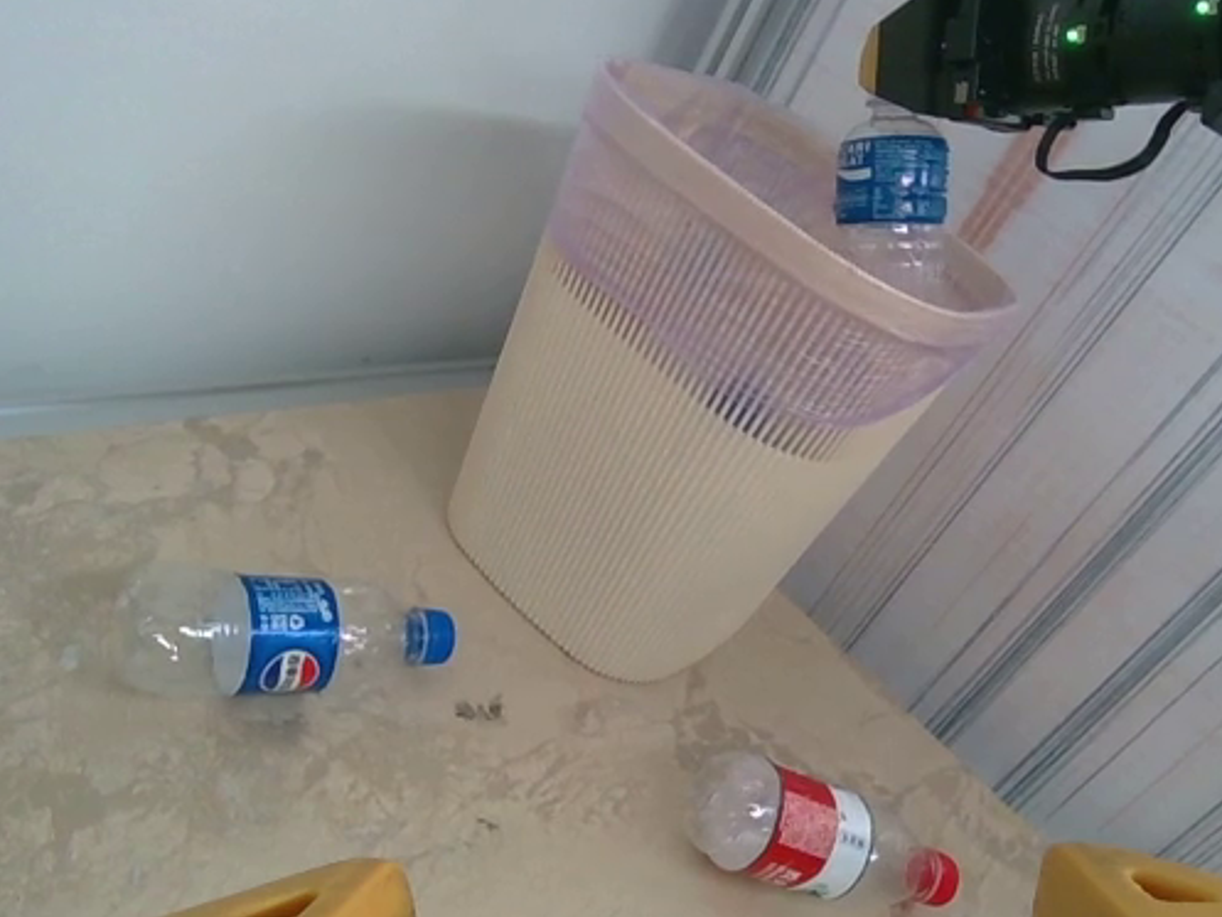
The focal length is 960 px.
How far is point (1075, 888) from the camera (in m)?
0.083
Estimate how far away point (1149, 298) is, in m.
0.662
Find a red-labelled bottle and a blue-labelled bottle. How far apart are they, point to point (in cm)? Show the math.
Red-labelled bottle: at (785, 829), depth: about 49.2 cm
Blue-labelled bottle: at (202, 633), depth: about 42.2 cm
Gap in the image plane: about 28.5 cm
Depth gap = 49.2 - 42.2 = 7.0 cm
Distance = sqrt(gap in the image plane^2 + depth gap^2) = sqrt(28.5^2 + 7.0^2) = 29.3 cm
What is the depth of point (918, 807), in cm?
66.3
